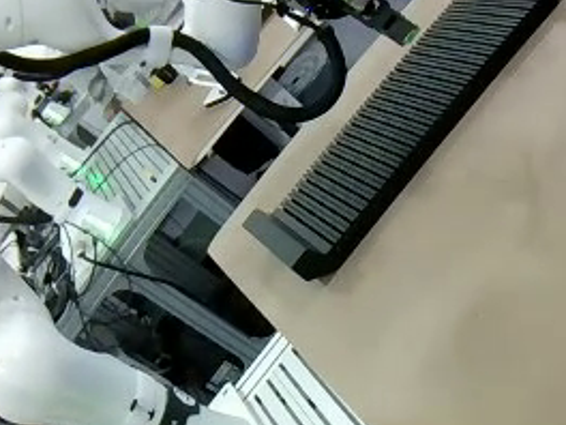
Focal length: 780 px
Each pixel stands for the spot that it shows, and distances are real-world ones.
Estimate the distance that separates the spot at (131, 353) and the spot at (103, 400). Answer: Roughly 1.572 metres.
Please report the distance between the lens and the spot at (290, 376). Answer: 1.085 metres, roughly.
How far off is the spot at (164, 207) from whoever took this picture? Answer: Roughly 1.989 metres from the viewpoint.
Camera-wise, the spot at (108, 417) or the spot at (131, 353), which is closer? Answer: The spot at (108, 417), I think.
